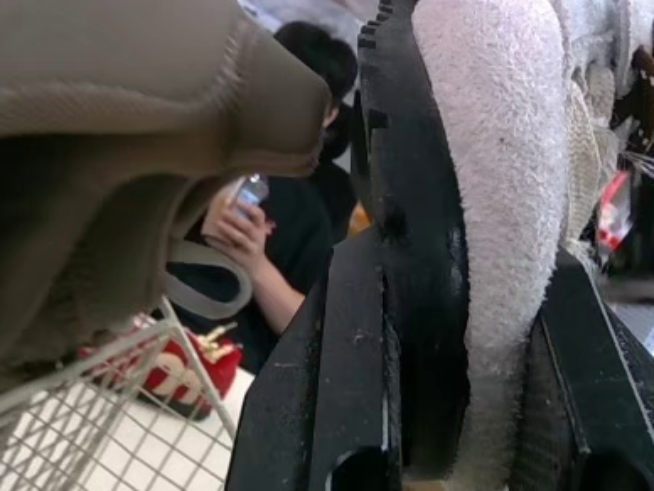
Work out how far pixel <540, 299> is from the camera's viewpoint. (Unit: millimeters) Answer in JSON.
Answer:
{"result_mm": 70}
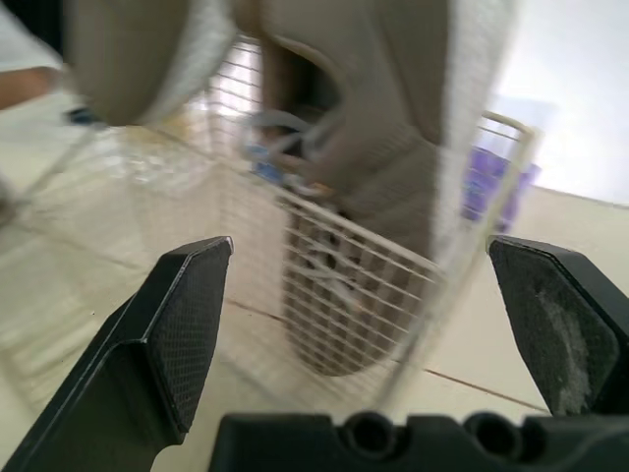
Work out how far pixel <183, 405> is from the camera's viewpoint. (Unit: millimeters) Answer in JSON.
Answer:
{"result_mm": 70}
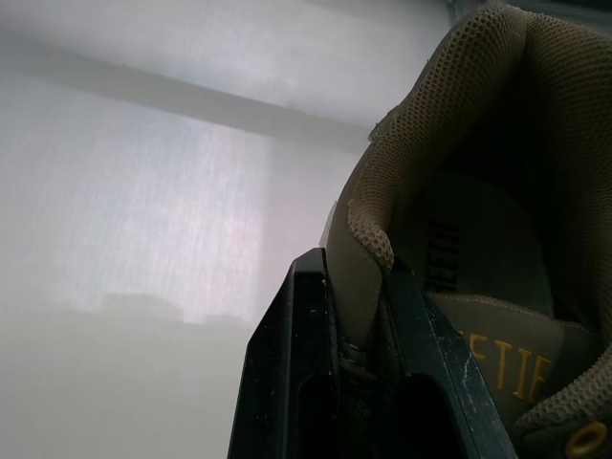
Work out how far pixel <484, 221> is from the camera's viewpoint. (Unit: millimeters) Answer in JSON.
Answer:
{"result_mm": 112}
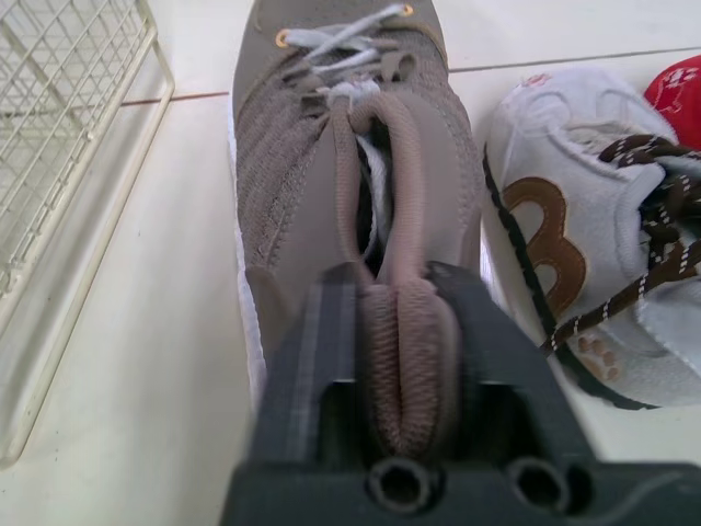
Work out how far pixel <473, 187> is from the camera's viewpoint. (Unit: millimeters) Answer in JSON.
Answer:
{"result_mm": 111}
